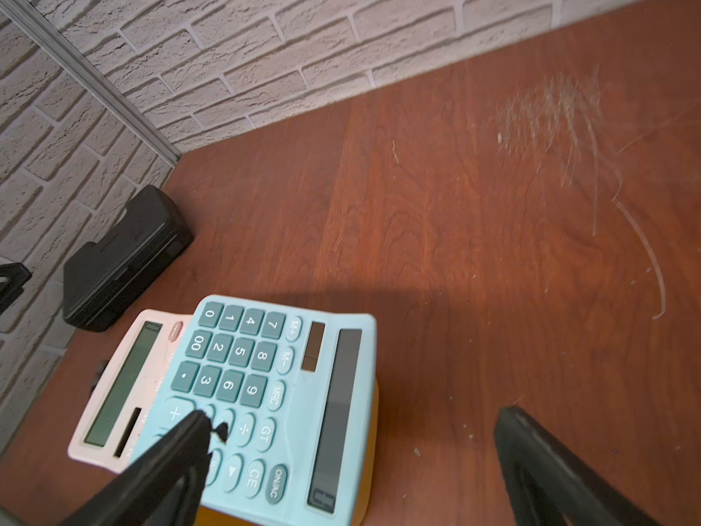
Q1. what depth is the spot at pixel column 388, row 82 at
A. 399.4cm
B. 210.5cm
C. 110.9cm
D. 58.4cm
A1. D. 58.4cm

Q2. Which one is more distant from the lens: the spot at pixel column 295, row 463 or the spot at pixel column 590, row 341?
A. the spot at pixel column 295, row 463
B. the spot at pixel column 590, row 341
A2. B. the spot at pixel column 590, row 341

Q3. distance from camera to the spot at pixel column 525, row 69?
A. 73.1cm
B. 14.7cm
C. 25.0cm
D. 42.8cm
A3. D. 42.8cm

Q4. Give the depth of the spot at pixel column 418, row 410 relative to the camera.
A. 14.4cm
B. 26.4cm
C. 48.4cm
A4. B. 26.4cm

